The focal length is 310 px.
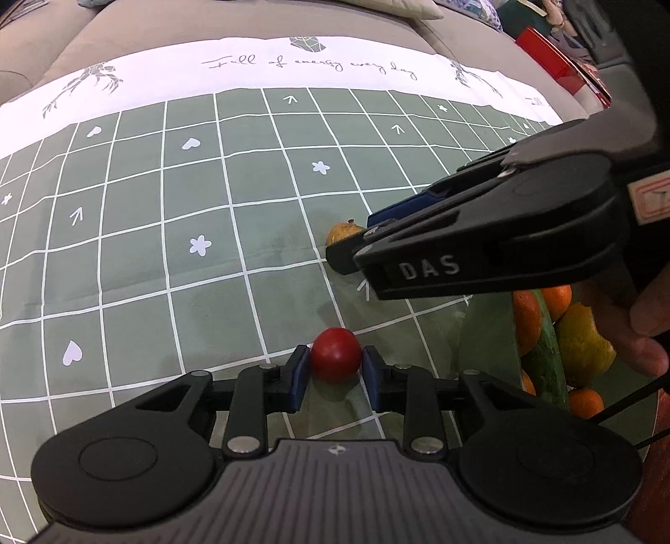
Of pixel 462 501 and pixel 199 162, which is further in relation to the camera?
pixel 199 162

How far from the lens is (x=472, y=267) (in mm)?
71

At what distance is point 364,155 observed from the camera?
0.793ft

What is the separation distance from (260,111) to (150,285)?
17.5 cm

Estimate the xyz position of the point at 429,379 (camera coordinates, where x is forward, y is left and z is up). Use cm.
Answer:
(9.9, -3.1, -3.4)

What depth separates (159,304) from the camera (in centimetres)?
15.5

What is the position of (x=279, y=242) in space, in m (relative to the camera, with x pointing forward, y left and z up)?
(0.189, 0.036, 0.022)

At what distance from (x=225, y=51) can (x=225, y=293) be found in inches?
11.99

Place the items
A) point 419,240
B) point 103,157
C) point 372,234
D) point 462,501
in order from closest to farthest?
point 462,501
point 419,240
point 372,234
point 103,157

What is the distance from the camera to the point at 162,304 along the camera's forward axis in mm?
155

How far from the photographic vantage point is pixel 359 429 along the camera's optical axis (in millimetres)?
155

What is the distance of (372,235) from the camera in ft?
0.403

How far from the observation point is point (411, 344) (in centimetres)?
18.3

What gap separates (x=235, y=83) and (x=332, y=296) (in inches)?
9.24

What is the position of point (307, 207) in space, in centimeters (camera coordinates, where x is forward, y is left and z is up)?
(20.5, 2.0, 4.8)

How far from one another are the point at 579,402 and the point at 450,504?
199mm

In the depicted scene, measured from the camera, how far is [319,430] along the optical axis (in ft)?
0.493

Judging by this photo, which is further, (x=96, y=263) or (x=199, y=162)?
(x=199, y=162)

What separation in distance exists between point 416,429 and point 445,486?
0.075 feet

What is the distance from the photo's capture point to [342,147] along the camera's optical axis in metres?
0.240

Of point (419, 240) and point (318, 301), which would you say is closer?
point (419, 240)

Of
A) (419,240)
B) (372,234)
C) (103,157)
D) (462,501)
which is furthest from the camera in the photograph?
(103,157)

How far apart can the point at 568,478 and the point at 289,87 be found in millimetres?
334
